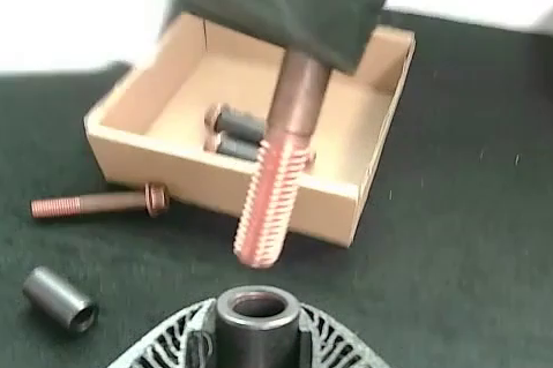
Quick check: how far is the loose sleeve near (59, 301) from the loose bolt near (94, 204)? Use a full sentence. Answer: From the loose sleeve to the loose bolt it is 2.8 in.
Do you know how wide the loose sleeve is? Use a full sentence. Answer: The physical width of the loose sleeve comes out to 0.7 in.
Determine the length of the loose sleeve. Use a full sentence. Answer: Judging from the image, the loose sleeve is about 1.5 in long.
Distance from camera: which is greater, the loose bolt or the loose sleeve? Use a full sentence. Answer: Seen from the camera, of the loose bolt and the loose sleeve the further one is the loose bolt.
